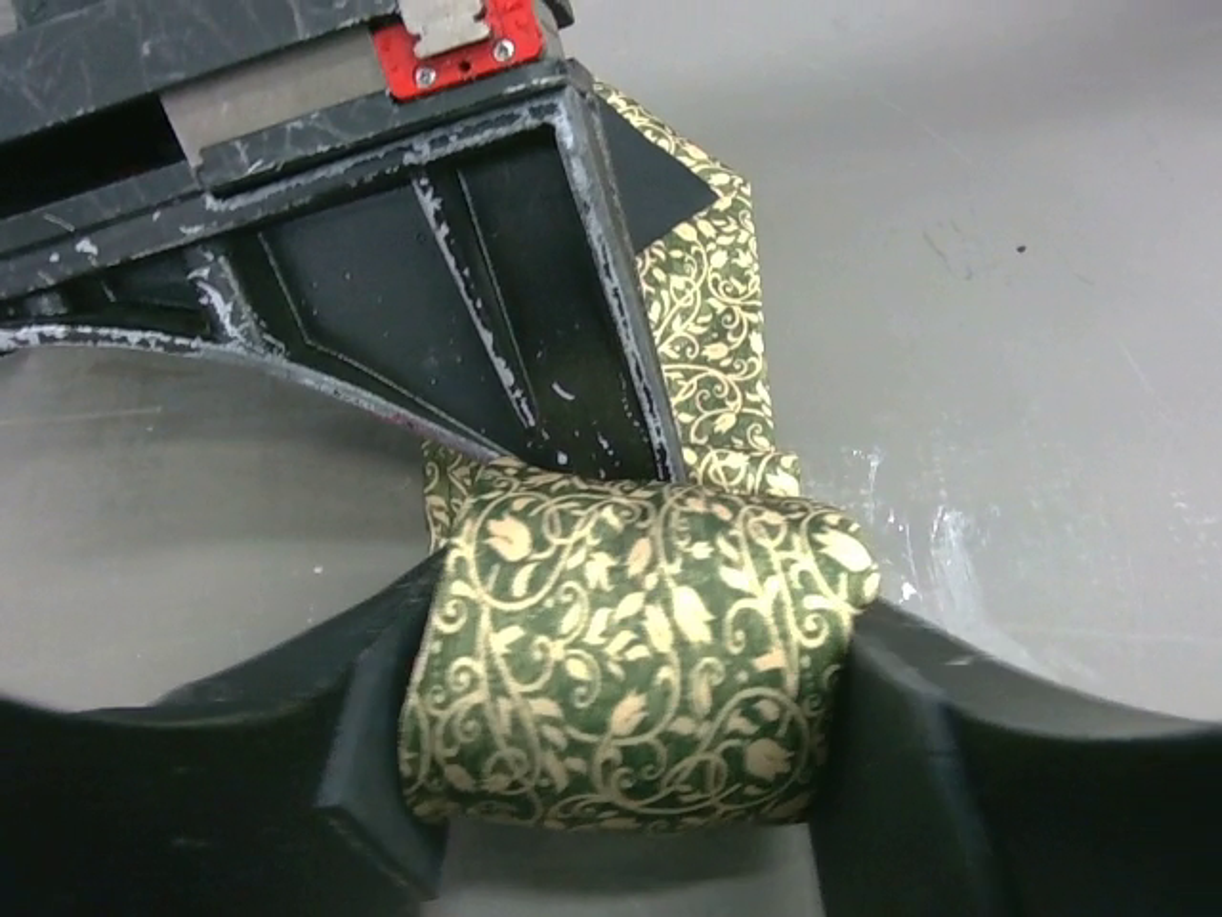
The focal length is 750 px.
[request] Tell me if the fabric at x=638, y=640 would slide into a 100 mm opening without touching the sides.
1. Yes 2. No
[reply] 1. Yes
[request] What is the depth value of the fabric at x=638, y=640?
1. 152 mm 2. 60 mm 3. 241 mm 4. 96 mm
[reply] 4. 96 mm
